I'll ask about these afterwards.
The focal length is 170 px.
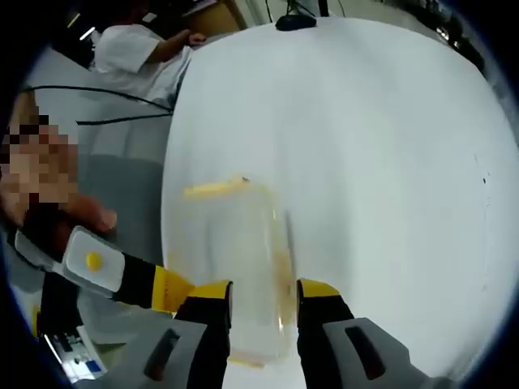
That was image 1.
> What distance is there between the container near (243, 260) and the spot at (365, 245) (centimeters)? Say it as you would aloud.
Fifteen centimetres
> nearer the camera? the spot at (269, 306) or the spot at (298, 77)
The spot at (269, 306)
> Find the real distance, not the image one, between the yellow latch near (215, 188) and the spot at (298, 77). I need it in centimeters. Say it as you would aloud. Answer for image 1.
Twenty-two centimetres
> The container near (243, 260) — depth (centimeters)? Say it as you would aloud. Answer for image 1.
Twenty centimetres
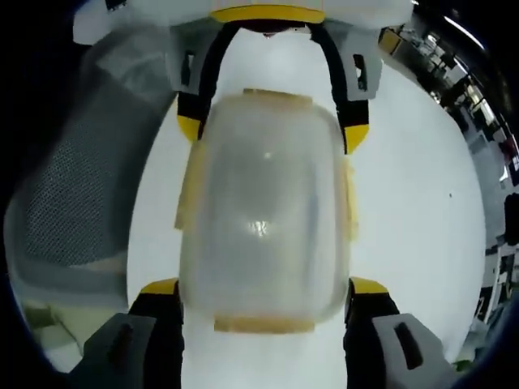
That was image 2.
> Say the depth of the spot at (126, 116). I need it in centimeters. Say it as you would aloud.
Seventeen centimetres
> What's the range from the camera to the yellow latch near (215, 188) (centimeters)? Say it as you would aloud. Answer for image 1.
Twenty-three centimetres
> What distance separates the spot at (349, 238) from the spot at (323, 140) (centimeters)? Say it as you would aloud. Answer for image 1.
Twelve centimetres
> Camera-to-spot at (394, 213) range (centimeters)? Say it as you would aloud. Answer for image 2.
Nineteen centimetres
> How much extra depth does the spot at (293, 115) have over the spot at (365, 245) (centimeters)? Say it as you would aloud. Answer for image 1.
Five centimetres
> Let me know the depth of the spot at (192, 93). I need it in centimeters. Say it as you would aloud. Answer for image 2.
Ten centimetres
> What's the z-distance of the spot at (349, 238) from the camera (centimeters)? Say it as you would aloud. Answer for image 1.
Seventeen centimetres
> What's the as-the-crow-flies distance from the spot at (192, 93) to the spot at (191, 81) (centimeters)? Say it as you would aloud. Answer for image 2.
One centimetre
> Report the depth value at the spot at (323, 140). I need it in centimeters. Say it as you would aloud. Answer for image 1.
Twenty centimetres
